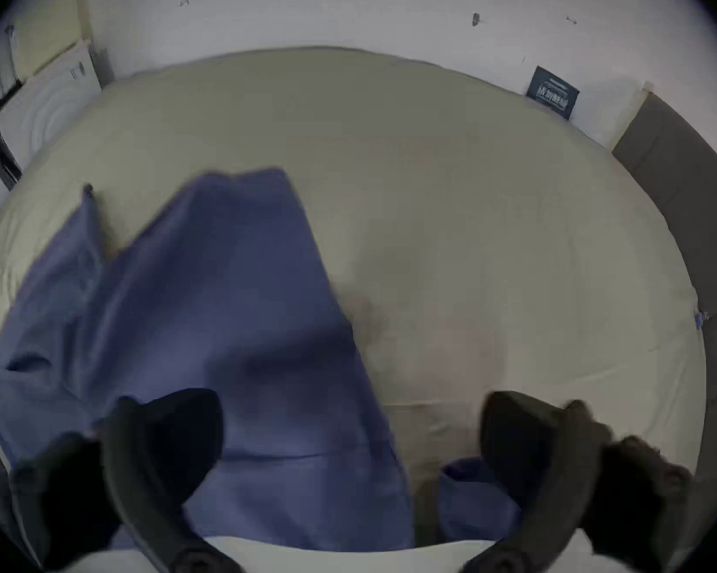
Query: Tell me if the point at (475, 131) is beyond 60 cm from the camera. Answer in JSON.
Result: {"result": false}
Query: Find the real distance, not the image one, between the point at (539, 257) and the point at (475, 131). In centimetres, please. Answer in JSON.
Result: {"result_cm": 17.7}
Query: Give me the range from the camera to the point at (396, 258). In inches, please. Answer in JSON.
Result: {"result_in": 5.8}
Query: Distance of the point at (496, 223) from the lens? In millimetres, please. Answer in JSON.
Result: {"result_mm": 170}
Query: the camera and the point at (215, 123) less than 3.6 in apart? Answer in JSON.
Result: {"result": false}
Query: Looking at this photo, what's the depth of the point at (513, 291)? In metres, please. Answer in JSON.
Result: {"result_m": 0.147}
